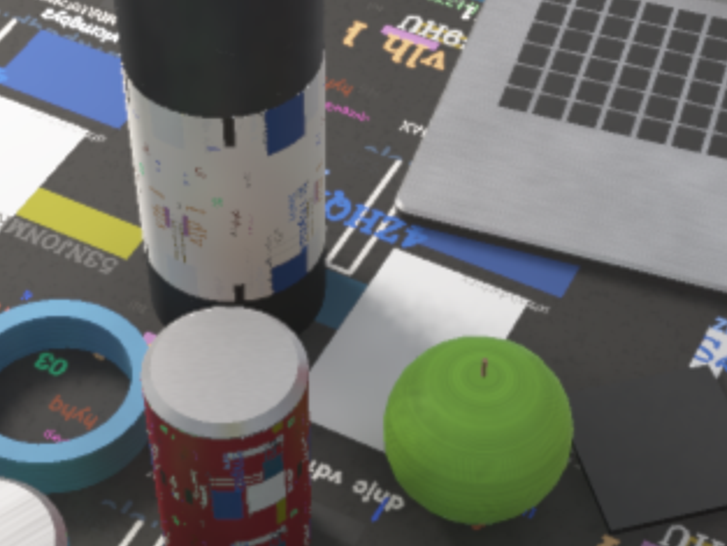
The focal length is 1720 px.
nearer to lens (point x=630, y=433 / the can seen at x=231, y=447) = can seen at x=231, y=447
camera proximity point x=226, y=526 vs point x=310, y=345 = point x=226, y=526
closest between point x=328, y=410 and point x=670, y=1 = point x=328, y=410
distance camera to point x=644, y=154 (meters) = 0.912
point x=670, y=1 to the can seen at x=231, y=447 straight line (meters) = 0.464
point x=114, y=465 camera distance (meters) = 0.780
